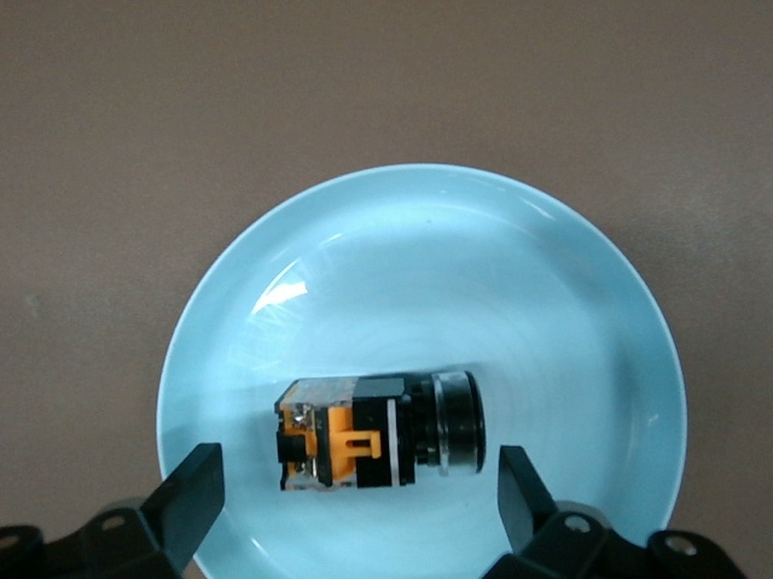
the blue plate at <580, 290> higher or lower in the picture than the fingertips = higher
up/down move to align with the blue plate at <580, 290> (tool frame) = 2.5 inches up
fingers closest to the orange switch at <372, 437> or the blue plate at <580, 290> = orange switch
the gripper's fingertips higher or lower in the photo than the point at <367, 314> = lower
